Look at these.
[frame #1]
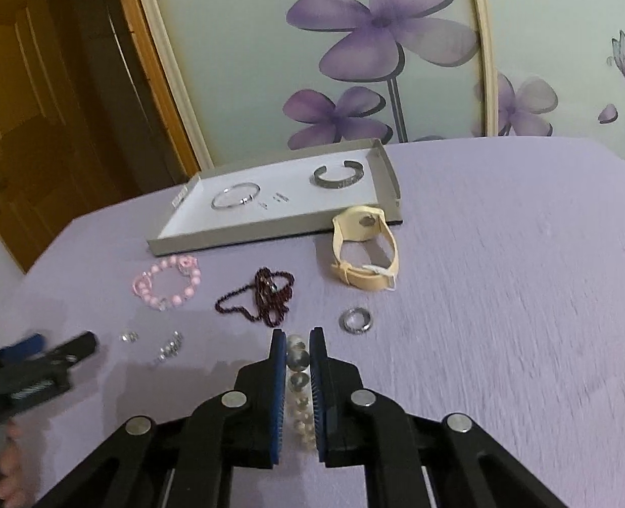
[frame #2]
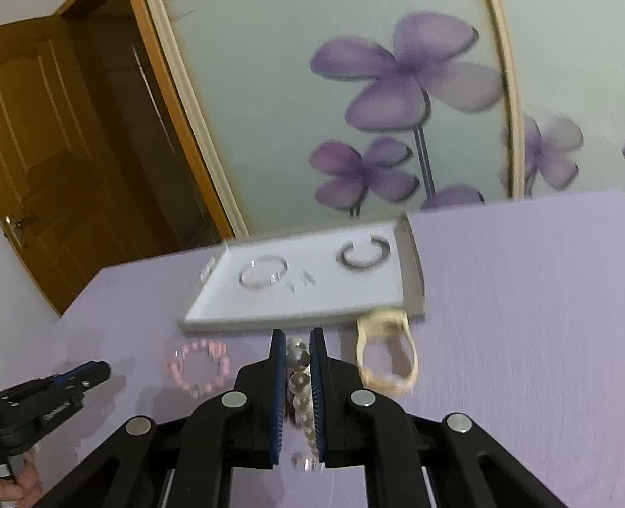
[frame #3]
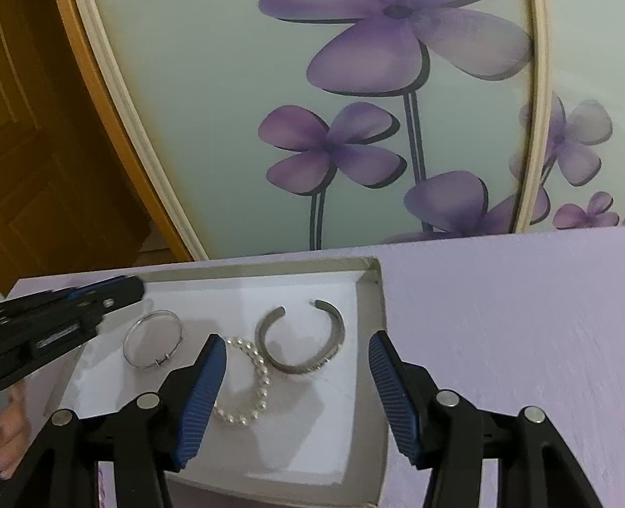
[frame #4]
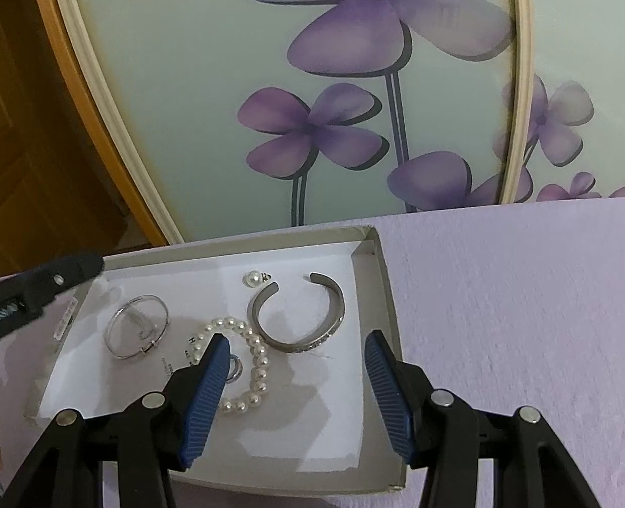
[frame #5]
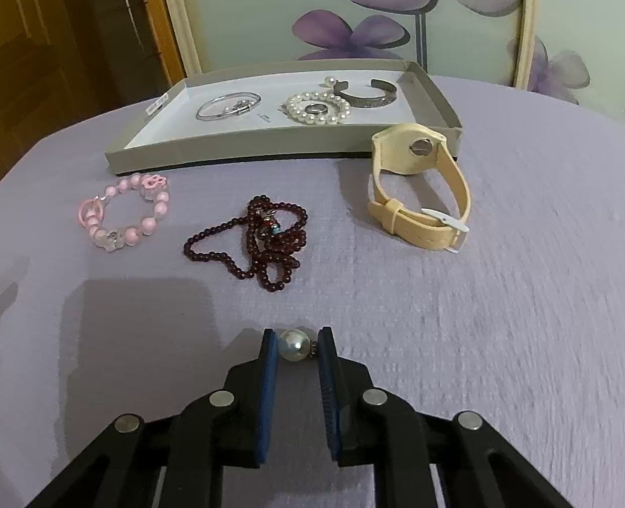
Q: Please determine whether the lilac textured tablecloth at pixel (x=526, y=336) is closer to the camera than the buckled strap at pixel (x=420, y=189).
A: yes
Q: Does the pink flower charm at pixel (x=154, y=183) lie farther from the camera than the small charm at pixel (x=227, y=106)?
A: no
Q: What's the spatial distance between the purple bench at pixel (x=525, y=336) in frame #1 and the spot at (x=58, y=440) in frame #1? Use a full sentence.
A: A string stretched from the purple bench at pixel (x=525, y=336) in frame #1 to the spot at (x=58, y=440) in frame #1 would measure 39.2 cm.
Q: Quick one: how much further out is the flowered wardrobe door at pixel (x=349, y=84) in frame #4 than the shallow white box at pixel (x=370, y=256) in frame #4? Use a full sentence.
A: From the viewpoint, the flowered wardrobe door at pixel (x=349, y=84) in frame #4 is farther than the shallow white box at pixel (x=370, y=256) in frame #4 by approximately 24.9 cm.
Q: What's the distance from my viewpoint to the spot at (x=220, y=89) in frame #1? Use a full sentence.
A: The distance between the lens and the spot at (x=220, y=89) in frame #1 is 71.8 cm.
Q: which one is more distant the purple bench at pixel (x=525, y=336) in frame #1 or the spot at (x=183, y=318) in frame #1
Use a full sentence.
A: Checking the purple bench at pixel (x=525, y=336) in frame #1 against the spot at (x=183, y=318) in frame #1, the farther from the camera turns out to be the spot at (x=183, y=318) in frame #1.
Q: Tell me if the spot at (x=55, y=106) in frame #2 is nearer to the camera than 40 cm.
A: no
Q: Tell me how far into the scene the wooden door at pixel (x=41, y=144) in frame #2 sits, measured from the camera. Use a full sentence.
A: As far as I can tell, the wooden door at pixel (x=41, y=144) in frame #2 is 100.4 cm from the camera.
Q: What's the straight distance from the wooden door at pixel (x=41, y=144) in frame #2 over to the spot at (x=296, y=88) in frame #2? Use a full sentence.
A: Between the wooden door at pixel (x=41, y=144) in frame #2 and the spot at (x=296, y=88) in frame #2, the distance is 130.8 cm.
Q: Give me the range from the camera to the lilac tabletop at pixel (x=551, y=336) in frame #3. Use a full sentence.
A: The distance from the camera to the lilac tabletop at pixel (x=551, y=336) in frame #3 comes out to 18.9 cm.
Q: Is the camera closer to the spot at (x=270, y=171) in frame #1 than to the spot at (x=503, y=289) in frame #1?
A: no
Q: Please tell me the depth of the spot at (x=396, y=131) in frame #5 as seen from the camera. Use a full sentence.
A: The estimated depth of the spot at (x=396, y=131) in frame #5 from the camera is 17.1 cm.
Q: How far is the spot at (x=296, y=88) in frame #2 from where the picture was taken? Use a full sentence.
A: Along the camera's viewing axis, the spot at (x=296, y=88) in frame #2 is 68.3 cm out.
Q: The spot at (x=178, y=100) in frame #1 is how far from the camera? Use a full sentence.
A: The spot at (x=178, y=100) in frame #1 sits 71.8 cm from the camera.
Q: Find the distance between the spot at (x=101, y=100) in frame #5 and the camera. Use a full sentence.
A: The distance between the lens and the spot at (x=101, y=100) in frame #5 is 135.2 cm.
